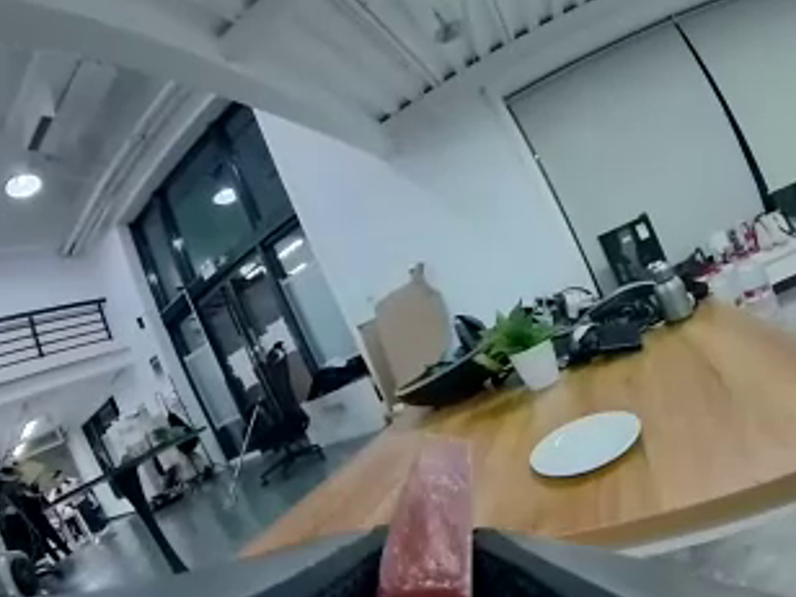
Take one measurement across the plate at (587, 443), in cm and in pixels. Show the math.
Real size ≈ 15.7 cm
Edges: (529, 465), (642, 427)
Size in the image = √((642 - 529)² + (465 - 427)²) = 119 px
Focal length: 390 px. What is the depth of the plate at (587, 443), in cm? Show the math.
Distance from the camera = focal length · real size / size in the image = 390 · 15.7 / 119 = 51.5 cm
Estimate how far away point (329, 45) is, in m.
2.188
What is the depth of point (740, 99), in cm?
252.6
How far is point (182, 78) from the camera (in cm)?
166.2
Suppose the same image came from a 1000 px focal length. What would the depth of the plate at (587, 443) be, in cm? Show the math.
Distance from the camera = focal length · real size / size in the image = 1000 · 15.7 / 119 = 131.9 cm
